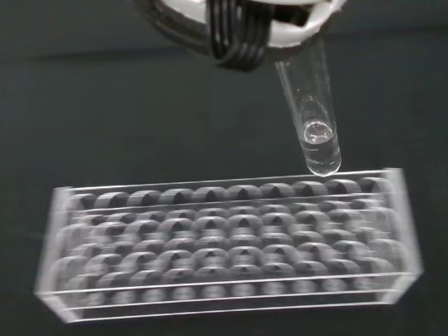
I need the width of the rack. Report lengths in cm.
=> 11.7
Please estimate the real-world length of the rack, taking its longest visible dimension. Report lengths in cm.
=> 31.7
